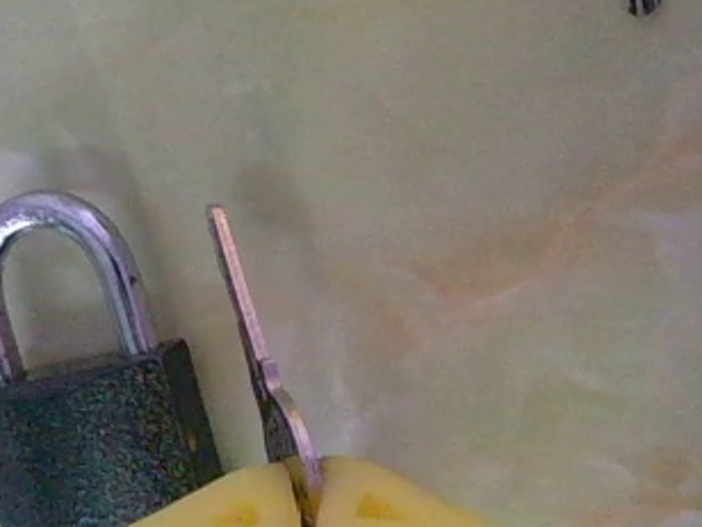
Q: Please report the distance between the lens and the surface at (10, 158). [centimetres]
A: 11.9 centimetres
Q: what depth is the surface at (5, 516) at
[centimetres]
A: 11.7 centimetres
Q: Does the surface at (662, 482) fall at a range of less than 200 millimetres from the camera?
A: yes
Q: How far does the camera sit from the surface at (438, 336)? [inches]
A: 4.1 inches
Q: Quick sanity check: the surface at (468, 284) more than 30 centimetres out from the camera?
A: no
